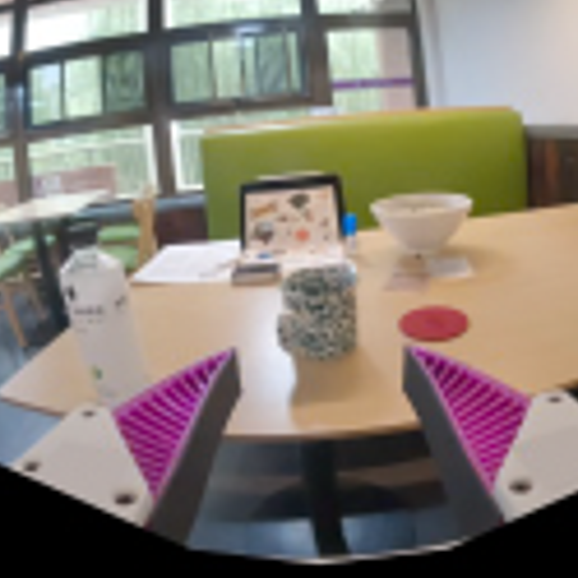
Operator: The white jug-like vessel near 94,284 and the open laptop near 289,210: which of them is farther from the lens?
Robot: Of the white jug-like vessel near 94,284 and the open laptop near 289,210, the more remote from the camera is the open laptop.
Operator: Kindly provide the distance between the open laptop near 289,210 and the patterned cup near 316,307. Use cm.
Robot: Taking depth into account, the open laptop near 289,210 and the patterned cup near 316,307 are 55.4cm apart.
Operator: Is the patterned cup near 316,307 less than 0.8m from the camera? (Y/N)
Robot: Y.
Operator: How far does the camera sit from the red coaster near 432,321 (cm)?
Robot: The red coaster near 432,321 has a depth from the camera of 50.9cm.
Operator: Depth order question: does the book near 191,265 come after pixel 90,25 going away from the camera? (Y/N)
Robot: N.
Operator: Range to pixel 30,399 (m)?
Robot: From the viewpoint of this photo, pixel 30,399 is 0.391m away.
